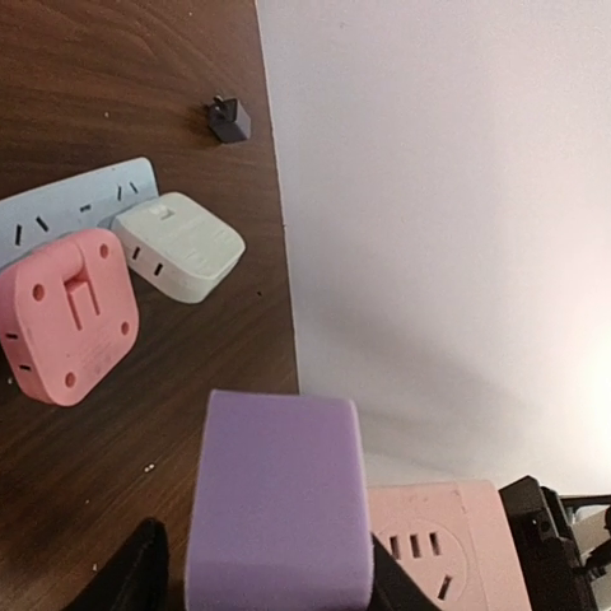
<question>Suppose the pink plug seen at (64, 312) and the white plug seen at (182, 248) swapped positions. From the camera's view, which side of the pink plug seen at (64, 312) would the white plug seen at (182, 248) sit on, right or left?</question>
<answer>left</answer>
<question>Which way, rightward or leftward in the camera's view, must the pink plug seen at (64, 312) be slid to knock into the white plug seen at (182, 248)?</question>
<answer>rightward</answer>
